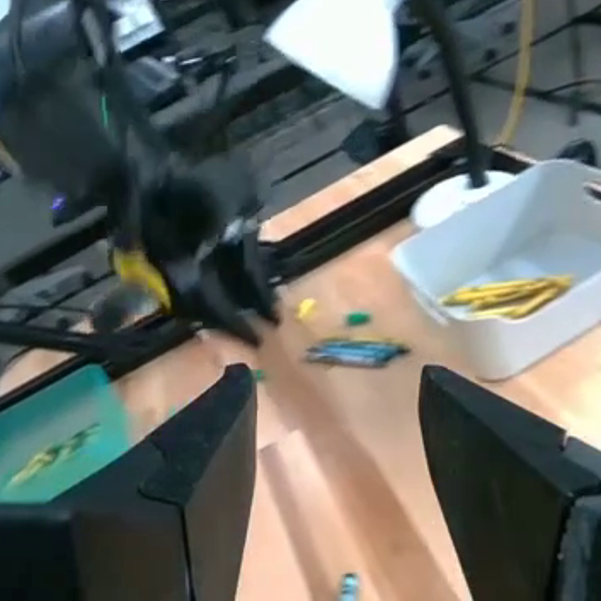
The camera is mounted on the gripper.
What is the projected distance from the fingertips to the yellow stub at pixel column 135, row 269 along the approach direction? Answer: 25.8 centimeters
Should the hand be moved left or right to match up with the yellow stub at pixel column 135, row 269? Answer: left
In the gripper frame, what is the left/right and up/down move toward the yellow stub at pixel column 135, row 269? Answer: left: 11.9 centimeters, down: 6.0 centimeters
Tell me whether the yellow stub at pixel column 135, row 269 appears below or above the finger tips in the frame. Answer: above
